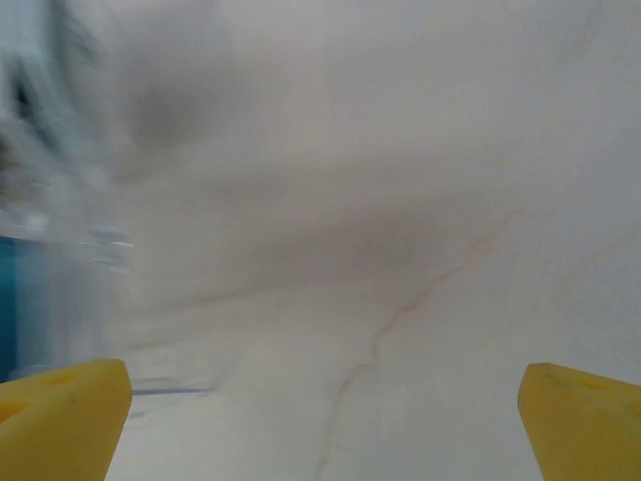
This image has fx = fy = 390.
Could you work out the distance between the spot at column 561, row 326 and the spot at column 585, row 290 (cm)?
Around 2.4cm.
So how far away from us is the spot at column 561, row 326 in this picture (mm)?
Looks like 194mm.
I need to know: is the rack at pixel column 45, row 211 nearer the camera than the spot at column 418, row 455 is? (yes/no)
No.
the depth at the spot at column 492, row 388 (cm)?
Somewhere near 18.7cm.
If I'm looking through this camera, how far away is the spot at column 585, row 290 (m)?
About 0.199m from the camera.
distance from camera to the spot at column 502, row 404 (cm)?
Roughly 18.4cm.
